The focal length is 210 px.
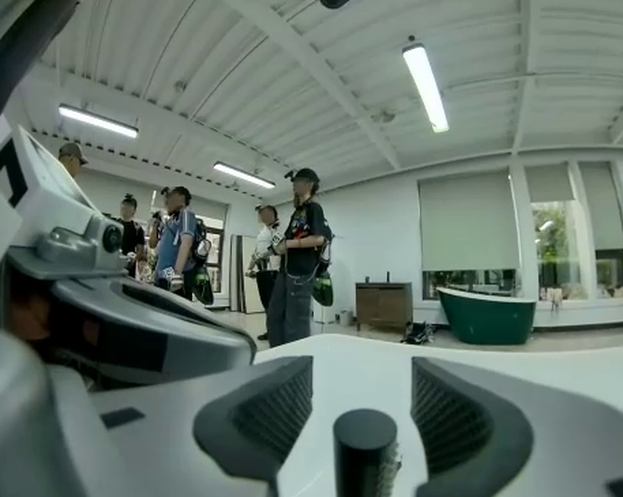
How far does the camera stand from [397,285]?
265.2 centimetres

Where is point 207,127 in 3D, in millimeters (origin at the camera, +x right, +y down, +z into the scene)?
(-1563, -1725, 2713)

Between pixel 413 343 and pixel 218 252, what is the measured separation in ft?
14.796

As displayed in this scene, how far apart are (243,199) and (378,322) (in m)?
4.232

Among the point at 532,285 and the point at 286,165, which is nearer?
the point at 532,285

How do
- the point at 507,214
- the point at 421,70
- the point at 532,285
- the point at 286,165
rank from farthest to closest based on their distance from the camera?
1. the point at 286,165
2. the point at 507,214
3. the point at 532,285
4. the point at 421,70

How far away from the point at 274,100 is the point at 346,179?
6.795ft

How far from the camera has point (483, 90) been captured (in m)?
1.438

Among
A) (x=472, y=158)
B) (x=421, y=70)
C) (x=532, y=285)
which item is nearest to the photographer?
(x=421, y=70)

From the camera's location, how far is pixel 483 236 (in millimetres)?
2433

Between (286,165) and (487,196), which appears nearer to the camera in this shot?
(487,196)

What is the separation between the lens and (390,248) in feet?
11.201

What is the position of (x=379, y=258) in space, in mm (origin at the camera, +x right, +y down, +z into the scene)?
(1214, 172, 3530)

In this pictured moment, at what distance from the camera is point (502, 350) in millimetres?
1454

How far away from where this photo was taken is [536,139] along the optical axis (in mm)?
1634

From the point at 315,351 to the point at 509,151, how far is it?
3822 millimetres

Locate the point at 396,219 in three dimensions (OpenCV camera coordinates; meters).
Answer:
(1.477, -0.520, 3.393)

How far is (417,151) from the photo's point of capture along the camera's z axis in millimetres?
2906

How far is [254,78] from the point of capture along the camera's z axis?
1.913 m

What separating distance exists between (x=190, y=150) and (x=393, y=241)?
12.898 ft

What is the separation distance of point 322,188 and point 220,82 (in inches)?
108.99

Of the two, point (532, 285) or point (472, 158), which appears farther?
point (472, 158)

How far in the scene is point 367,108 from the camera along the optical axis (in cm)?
220.6
